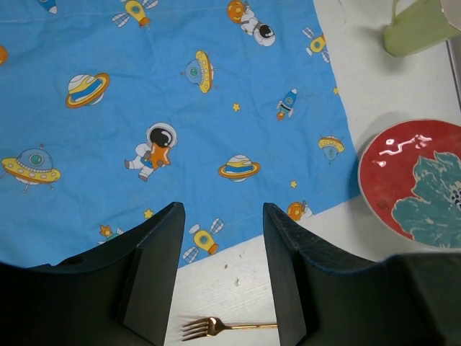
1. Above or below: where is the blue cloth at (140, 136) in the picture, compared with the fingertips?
In the picture, the blue cloth at (140, 136) is above the fingertips.
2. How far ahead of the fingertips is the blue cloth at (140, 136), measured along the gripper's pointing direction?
The blue cloth at (140, 136): 7.1 in.
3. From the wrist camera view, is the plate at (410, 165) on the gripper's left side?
nope
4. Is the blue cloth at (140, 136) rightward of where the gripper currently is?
nope
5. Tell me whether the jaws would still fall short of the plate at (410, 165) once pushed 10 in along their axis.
nope
